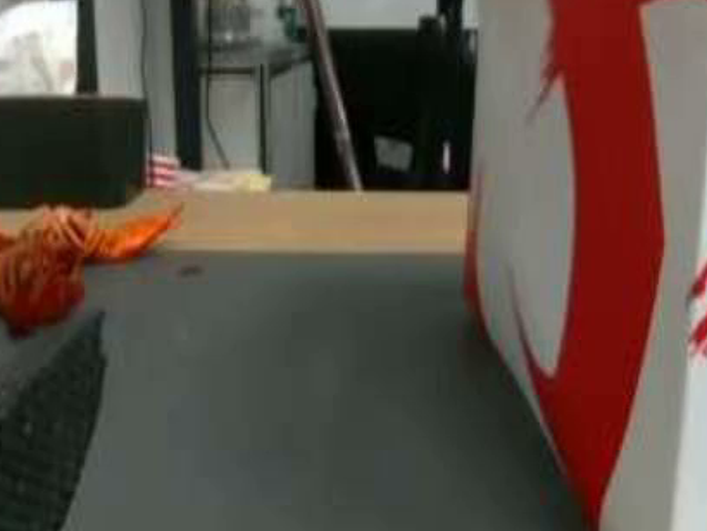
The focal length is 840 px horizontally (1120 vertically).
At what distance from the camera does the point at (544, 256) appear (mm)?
291 mm
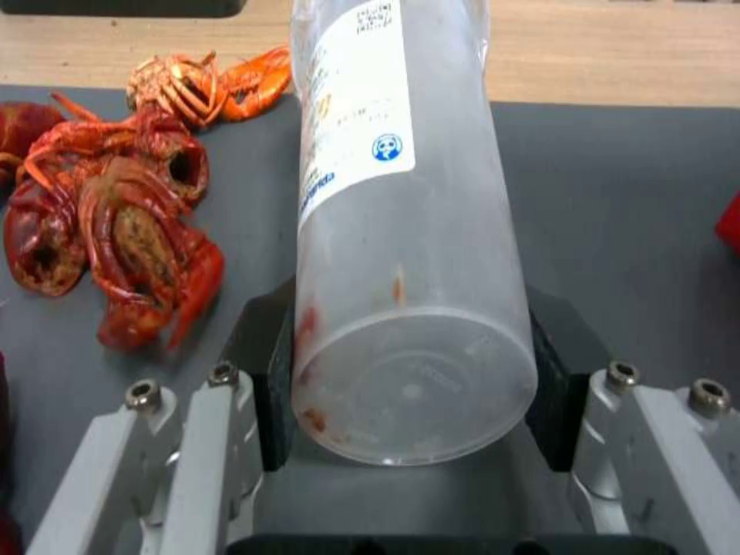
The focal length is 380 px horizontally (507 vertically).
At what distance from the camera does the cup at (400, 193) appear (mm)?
91 mm
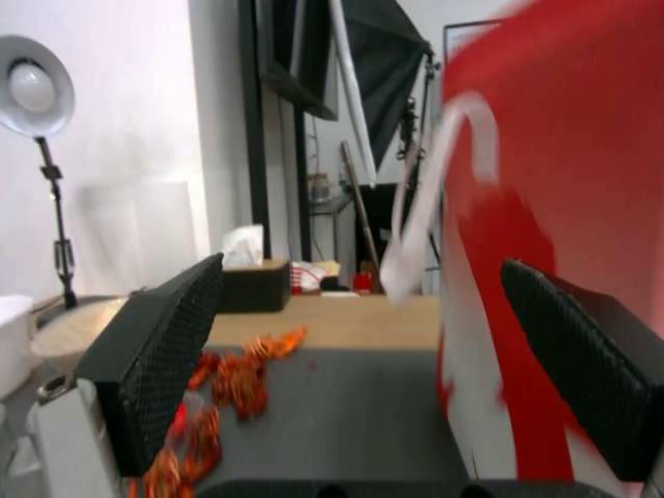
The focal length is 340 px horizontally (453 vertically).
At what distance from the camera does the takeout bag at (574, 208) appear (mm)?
148 mm
